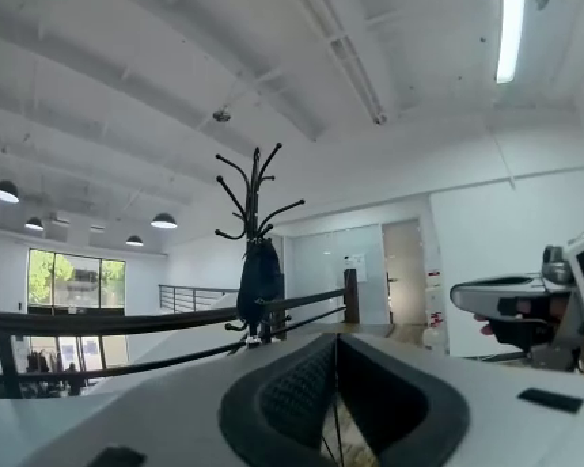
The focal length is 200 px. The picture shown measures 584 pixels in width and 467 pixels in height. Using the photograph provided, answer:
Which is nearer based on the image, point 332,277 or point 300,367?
point 300,367

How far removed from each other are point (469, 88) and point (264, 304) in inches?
140.37

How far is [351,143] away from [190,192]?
4.14 m

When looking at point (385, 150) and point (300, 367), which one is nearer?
point (300, 367)

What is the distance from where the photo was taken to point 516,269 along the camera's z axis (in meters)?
1.55

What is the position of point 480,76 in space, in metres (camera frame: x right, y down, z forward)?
(2.362, -2.119, 1.561)

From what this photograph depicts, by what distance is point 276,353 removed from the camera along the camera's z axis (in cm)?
8.6

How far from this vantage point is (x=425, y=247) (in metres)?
3.70

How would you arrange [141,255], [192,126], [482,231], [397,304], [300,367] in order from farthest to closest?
1. [141,255]
2. [397,304]
3. [192,126]
4. [482,231]
5. [300,367]

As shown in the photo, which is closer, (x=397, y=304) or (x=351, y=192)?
(x=351, y=192)

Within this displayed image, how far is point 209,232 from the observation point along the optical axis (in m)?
5.26

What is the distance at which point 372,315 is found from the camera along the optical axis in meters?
4.30

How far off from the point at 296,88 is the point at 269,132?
106.3 centimetres

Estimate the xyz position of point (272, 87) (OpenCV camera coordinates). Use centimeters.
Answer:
(-33.9, -199.6, 249.2)

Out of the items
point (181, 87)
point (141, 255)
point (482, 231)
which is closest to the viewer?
point (482, 231)

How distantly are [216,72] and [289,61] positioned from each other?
961 millimetres

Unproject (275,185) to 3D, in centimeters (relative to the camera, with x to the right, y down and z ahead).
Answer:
(-34.5, -94.2, 399.5)

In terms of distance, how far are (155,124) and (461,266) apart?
5054 millimetres

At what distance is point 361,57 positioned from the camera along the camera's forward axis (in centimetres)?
175.8

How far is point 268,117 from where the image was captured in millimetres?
3058

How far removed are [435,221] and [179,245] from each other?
669.9cm

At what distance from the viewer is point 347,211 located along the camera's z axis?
120.80 inches

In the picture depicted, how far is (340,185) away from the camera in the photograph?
3094 millimetres
